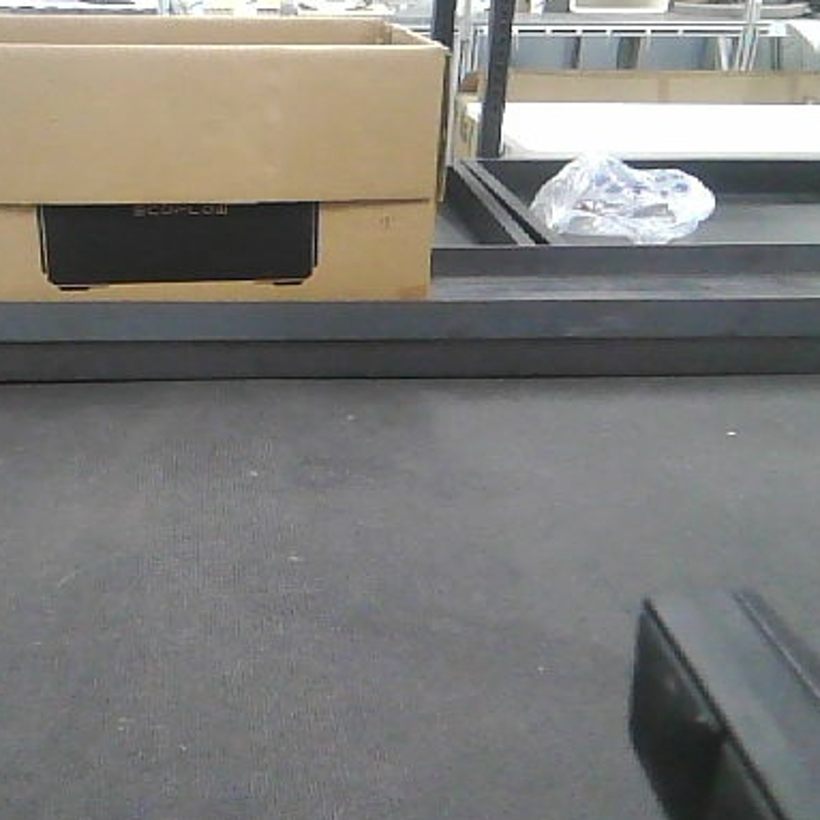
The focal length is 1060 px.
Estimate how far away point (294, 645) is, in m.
0.61
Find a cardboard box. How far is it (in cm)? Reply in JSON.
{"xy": [26, 116], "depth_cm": 84.7}
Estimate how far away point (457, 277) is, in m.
1.20
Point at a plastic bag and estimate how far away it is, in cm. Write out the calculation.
Location: (596, 195)
Edges: (543, 188), (710, 214)
Size in the image = sqrt((710 - 543)^2 + (214 - 188)^2) = 169 px
Physical size ≈ 25.3 cm
Distance from the camera = focal length * physical size / size in the image = 1060 * 25.3 / 169 = 158.7 cm
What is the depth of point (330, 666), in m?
0.59
